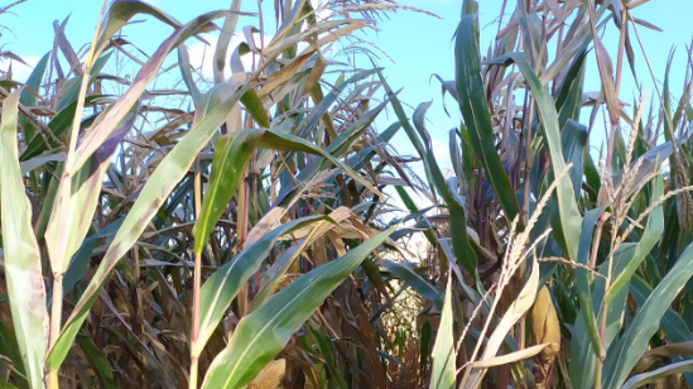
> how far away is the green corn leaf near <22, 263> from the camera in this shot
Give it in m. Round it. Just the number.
1.9
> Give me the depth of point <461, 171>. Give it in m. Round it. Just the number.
2.9
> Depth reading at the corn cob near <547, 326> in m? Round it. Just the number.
2.4
